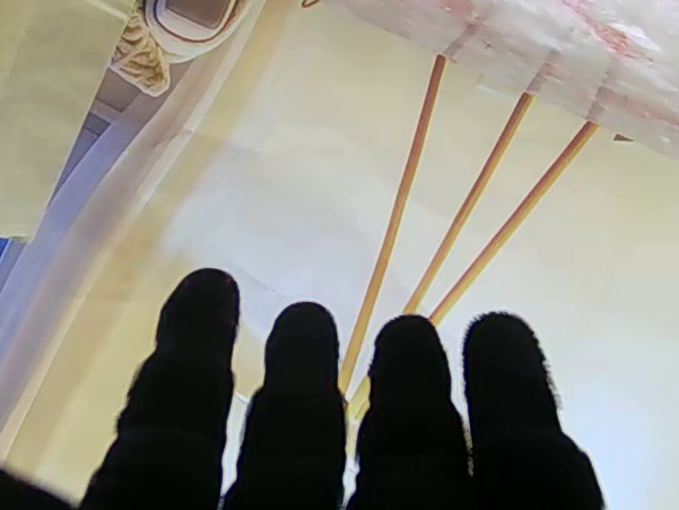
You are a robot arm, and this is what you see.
(1) Give me the depth of the spot at pixel (663, 375).
(a) 149 mm (b) 299 mm (c) 600 mm (d) 74 mm
Solution: c
(2) checking depth order, the spot at pixel (1, 343) or the bag at pixel (22, 74) nearer the camera?
(a) the spot at pixel (1, 343) (b) the bag at pixel (22, 74)
Solution: b
(3) Estimate depth: the spot at pixel (342, 256).
(a) 2512 mm (b) 4788 mm (c) 1318 mm (d) 691 mm
Solution: d
(4) Guess how far the spot at pixel (412, 88) is from the lens.
(a) 160 mm (b) 682 mm (c) 1408 mm (d) 331 mm
Solution: b
(5) how far away is the spot at pixel (564, 342) from the spot at pixel (663, 375)
(a) 179 mm (b) 374 mm (c) 85 mm (d) 41 mm
Solution: c
(6) At what distance from the camera does the spot at pixel (564, 342) appear?
(a) 369 mm (b) 630 mm (c) 216 mm
Solution: b
(7) How far back from the lens is the spot at pixel (98, 286)?
(a) 331 mm (b) 683 mm
Solution: b
(8) What's the z-distance of the spot at pixel (511, 273) from the camera?
(a) 649 mm (b) 1058 mm (c) 398 mm
Solution: a
